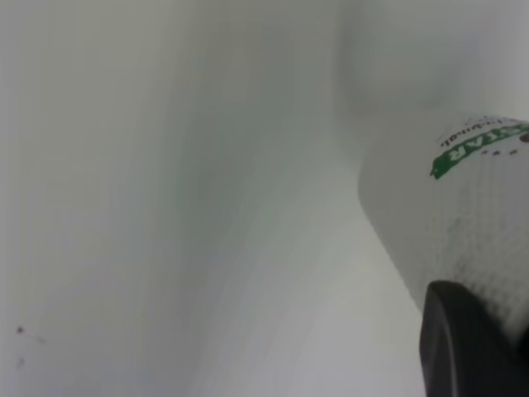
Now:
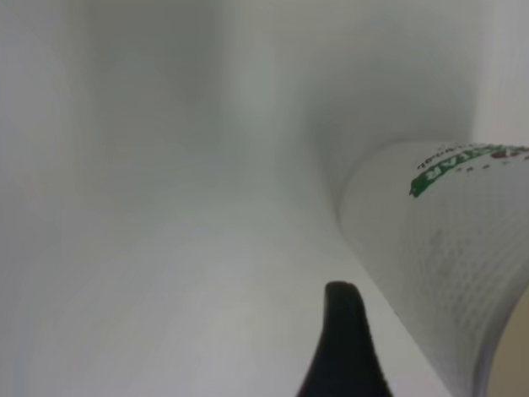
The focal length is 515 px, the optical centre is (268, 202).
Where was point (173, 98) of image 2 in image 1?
[386, 74]
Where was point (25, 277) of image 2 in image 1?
[260, 192]
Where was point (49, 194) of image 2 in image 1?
[287, 135]
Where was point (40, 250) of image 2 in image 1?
[274, 175]
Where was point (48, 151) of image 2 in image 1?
[292, 104]
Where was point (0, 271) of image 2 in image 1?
[245, 185]
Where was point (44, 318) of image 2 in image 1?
[266, 225]
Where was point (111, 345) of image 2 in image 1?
[307, 256]
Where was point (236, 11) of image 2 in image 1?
[448, 11]
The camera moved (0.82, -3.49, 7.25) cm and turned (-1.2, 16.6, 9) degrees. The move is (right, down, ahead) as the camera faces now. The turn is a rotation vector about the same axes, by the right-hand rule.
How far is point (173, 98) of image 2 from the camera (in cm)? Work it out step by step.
Same point in image 1: (386, 74)
Lens distortion: small
Without the rotation = (386, 74) rotated by (1.2, -16.6, -9) degrees = (214, 60)
Parallax in x = 214 - 173 = 41 px
Pixels from centre = 214 - 268 = -54 px
Depth = (focal length * move right - pixels from centre * move ahead) / parallax = (515 * 0.82 - (-54) * 7.25) / 41 = (422.3 - (-391.5)) / 41 = 813.8 / 41 = 19.8 cm
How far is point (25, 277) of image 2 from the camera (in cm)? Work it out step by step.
Same point in image 1: (260, 192)
Lens distortion: small
Without the rotation = (260, 192) rotated by (1.2, -16.6, -9) degrees = (104, 194)
Parallax in y = 194 - 277 = -83 px
Pixels from centre = 194 - 202 = -8 px
Depth = (focal length * move down - pixels from centre * move ahead) / parallax = (515 * (-3.49) - (-8) * 7.25) / (-83) = (-1797.35 - (-58)) / (-83) = -1739.35 / (-83) = 21.0 cm
